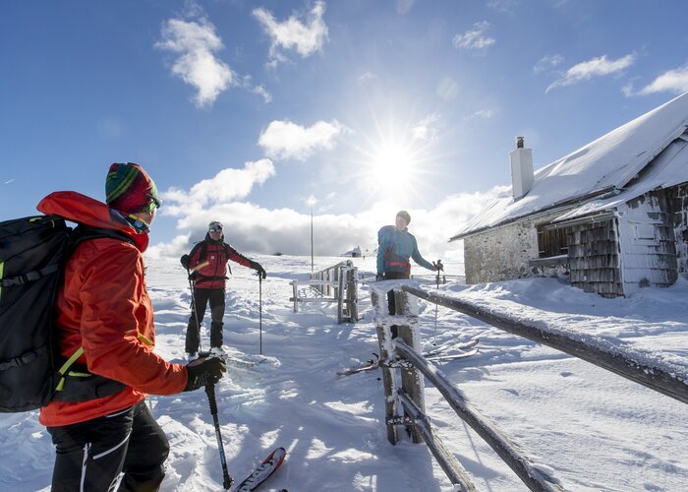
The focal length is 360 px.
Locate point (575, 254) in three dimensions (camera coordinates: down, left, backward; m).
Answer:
(0.27, -7.55, -11.62)

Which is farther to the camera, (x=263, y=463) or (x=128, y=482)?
(x=263, y=463)

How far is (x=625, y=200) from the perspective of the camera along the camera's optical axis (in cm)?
984

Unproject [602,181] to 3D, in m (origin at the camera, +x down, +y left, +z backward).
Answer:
(-2.10, -8.40, -11.60)

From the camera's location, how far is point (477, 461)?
2572mm

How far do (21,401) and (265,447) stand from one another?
6.65 feet

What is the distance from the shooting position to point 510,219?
1456 cm

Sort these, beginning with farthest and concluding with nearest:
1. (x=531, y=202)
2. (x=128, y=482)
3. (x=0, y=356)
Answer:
(x=531, y=202)
(x=128, y=482)
(x=0, y=356)

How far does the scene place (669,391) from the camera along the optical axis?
87 centimetres

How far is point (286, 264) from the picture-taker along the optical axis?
58.7 m

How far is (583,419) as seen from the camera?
3.08m

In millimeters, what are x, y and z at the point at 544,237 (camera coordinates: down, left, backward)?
(-319, -7627, -13586)

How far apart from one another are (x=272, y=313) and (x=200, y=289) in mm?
5860

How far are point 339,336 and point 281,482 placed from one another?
577cm

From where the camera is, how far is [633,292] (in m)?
10.1

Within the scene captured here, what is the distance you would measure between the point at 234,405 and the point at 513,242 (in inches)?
560

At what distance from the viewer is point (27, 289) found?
140 centimetres

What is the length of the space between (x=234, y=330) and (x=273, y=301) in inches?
279

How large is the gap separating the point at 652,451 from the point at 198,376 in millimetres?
3110

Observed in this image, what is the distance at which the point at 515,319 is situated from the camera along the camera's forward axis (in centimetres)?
144

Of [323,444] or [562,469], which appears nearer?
[562,469]

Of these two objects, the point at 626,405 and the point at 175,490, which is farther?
the point at 626,405

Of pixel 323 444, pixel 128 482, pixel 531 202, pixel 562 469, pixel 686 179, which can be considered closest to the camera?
pixel 128 482
